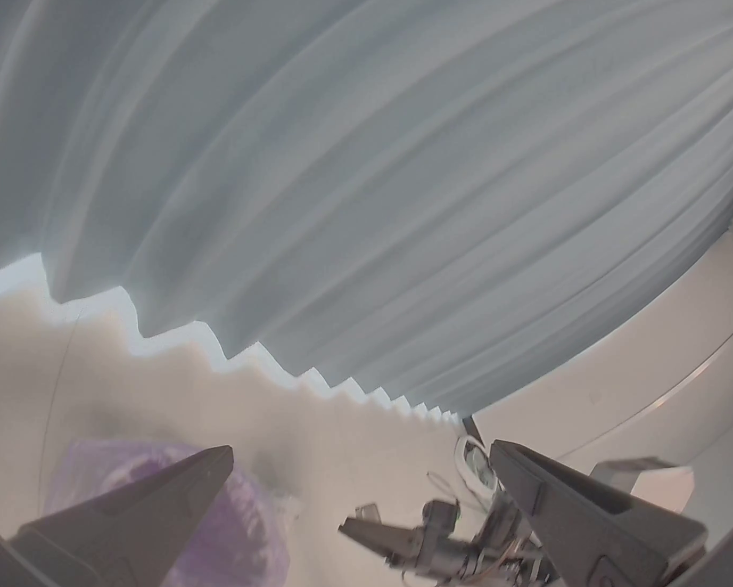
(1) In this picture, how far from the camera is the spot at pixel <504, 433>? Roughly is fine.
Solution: 163cm.
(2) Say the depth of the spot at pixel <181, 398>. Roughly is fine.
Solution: 50cm.
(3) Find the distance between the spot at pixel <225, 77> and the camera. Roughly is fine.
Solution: 26cm.
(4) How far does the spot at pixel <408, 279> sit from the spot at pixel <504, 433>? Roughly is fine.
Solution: 163cm.
